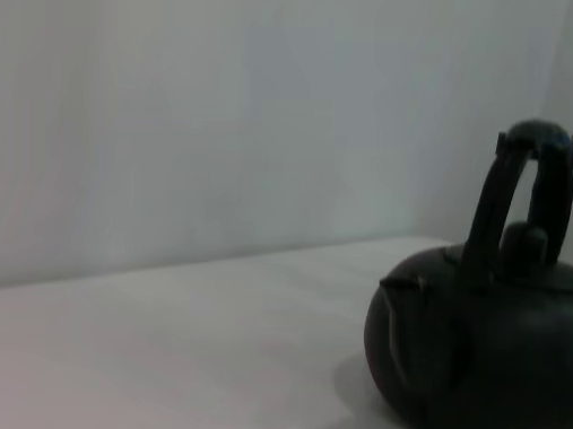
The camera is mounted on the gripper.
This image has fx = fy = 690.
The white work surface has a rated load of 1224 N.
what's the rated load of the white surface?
1224 N
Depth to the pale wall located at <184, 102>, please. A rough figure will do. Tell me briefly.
Approximately 53 centimeters.
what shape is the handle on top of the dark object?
tall narrow arch
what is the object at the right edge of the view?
a black teapot or kettle
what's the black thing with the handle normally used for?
It's used for holding and pouring tea or hot water.
